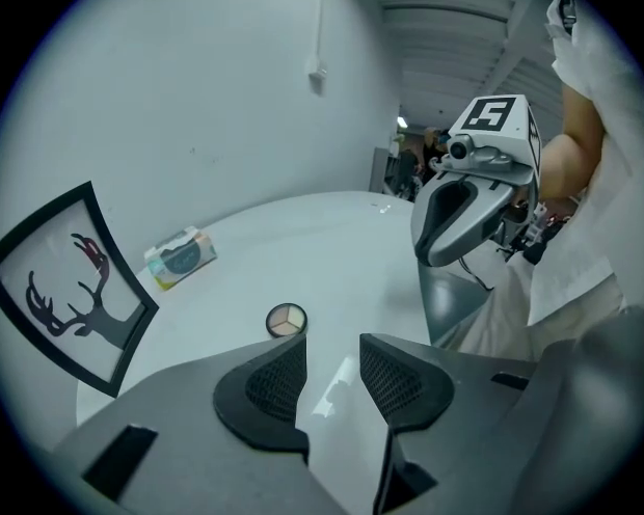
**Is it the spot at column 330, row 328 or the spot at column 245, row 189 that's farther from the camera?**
spot at column 245, row 189

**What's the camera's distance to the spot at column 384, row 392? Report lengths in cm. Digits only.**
6.1

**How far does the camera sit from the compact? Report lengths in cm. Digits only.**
17.5

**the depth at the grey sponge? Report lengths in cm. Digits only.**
not in this picture

